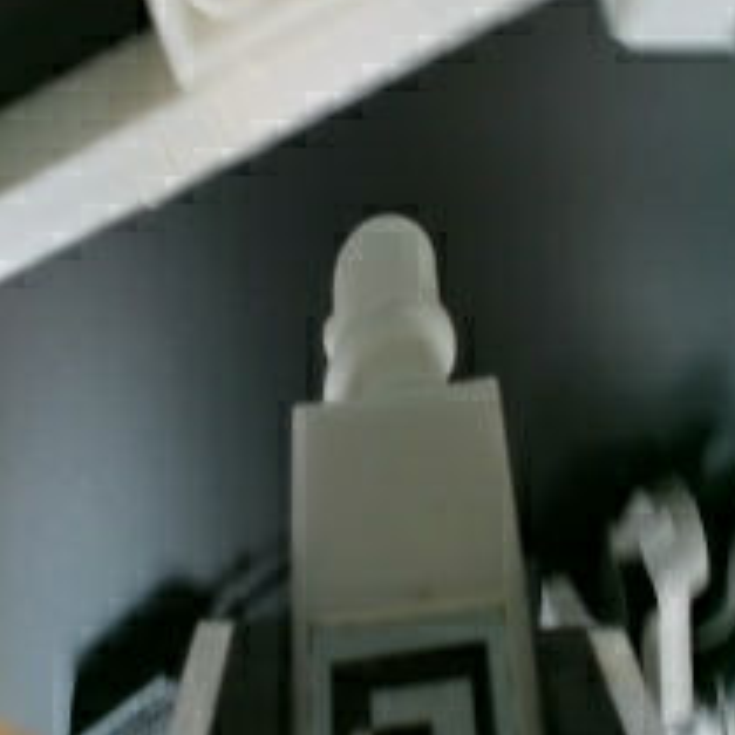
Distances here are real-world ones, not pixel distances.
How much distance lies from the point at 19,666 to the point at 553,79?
0.482 m

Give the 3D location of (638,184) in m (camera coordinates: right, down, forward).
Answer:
(0.150, -0.057, 0.310)

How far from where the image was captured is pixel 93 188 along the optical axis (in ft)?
0.688

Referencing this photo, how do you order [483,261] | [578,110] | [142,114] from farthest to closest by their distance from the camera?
[483,261]
[578,110]
[142,114]

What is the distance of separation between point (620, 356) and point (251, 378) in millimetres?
258

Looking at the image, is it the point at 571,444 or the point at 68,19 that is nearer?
the point at 68,19

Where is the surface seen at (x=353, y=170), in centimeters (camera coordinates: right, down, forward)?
(-0.7, -5.3, 26.7)

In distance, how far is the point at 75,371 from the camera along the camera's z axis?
0.985ft

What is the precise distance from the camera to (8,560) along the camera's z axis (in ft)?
1.251

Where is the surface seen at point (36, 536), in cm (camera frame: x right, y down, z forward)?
(-22.1, 6.4, 37.4)

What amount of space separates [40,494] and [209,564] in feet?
0.416

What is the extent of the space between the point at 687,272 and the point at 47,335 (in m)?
0.378

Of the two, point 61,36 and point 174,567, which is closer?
point 61,36

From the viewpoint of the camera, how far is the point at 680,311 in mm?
382

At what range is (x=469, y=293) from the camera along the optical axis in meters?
0.329

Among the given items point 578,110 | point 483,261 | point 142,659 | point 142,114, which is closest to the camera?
point 142,114

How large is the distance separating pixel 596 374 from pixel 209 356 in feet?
0.885

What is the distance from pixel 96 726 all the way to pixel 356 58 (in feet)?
1.506

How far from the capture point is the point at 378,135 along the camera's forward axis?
259 millimetres

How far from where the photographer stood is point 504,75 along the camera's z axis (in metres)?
0.255

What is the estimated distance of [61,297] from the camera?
0.273 m

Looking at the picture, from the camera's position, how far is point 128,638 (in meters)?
0.477
